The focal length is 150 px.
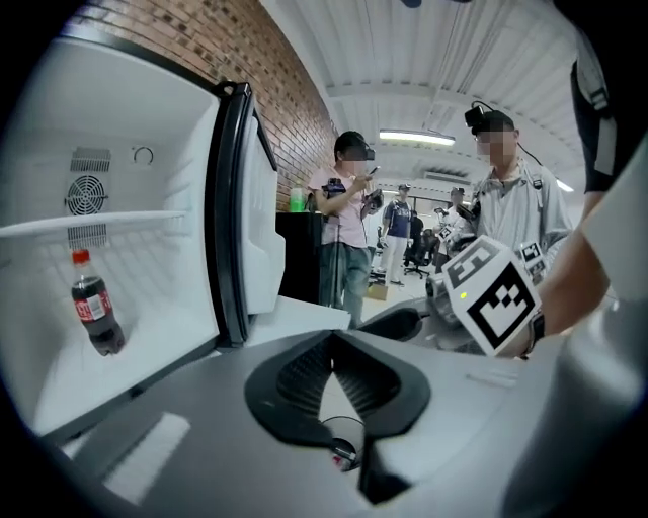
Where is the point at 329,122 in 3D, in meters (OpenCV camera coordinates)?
(0.020, -1.717, 1.611)

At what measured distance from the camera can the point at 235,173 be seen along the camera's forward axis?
0.630 ft

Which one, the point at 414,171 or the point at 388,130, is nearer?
the point at 388,130

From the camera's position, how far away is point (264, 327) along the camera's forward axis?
341 millimetres

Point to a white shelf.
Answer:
(113, 219)

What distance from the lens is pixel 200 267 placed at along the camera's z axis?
0.204 meters

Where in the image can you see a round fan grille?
[87, 193]

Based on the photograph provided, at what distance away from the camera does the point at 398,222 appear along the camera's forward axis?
95.95 inches

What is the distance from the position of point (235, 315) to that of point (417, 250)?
3696 mm

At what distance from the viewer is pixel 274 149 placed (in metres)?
0.835

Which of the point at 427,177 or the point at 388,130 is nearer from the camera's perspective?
the point at 388,130

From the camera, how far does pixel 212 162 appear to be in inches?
7.15

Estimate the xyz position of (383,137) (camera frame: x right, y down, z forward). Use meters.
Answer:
(0.887, -1.914, 2.025)

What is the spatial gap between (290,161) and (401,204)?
2.073m

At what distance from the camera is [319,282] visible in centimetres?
71.6

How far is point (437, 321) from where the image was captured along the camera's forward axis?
0.412ft

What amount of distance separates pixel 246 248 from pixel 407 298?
96.23 inches

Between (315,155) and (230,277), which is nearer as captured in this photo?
(230,277)

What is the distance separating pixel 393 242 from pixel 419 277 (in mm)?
1356
